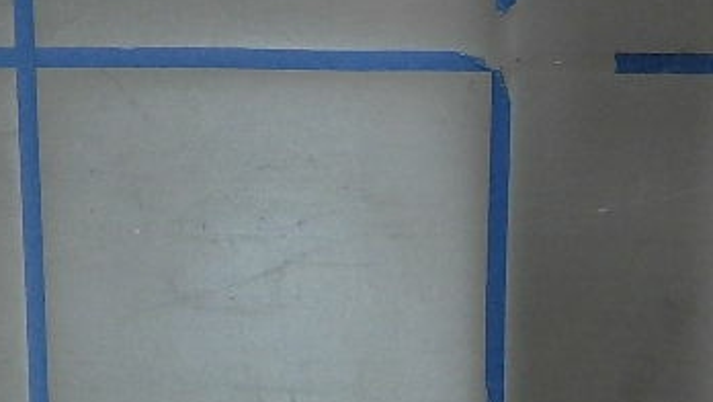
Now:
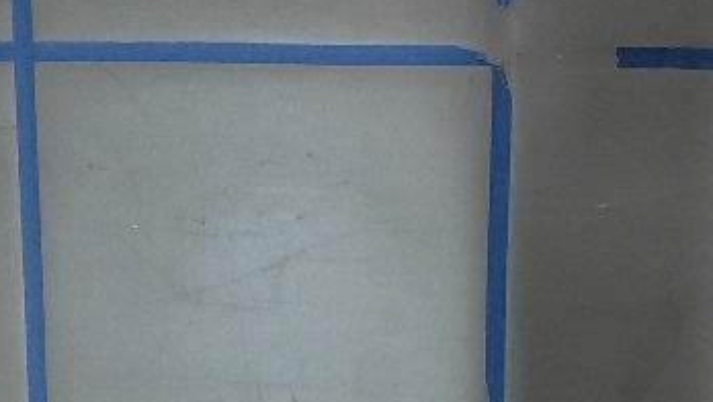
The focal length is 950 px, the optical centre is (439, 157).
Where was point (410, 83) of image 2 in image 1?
[410, 88]
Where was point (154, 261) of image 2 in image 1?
[155, 266]
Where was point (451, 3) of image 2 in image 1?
[451, 8]
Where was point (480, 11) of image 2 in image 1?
[479, 17]
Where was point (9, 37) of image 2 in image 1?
[10, 43]
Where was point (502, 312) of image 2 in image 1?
[502, 316]
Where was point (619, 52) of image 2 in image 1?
[618, 57]
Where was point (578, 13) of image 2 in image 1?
[577, 18]
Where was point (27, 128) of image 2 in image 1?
[29, 133]
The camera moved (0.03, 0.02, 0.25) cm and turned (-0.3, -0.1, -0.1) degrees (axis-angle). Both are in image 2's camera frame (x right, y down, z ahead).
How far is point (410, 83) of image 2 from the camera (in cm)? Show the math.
In image 1: (410, 88)
Lens distortion: small
Without the rotation = (410, 88) rotated by (0.3, 0.1, 0.1) degrees = (412, 83)
Disparity in x = 412 - 410 = 2 px, too small to triangulate
Depth: about 47.3 cm
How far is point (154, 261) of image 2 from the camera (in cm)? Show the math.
In image 1: (155, 266)
Lens distortion: small
Without the rotation = (155, 266) rotated by (0.3, 0.1, 0.1) degrees = (157, 260)
Disparity in x = 157 - 154 = 3 px, too small to triangulate
Depth: about 49.0 cm
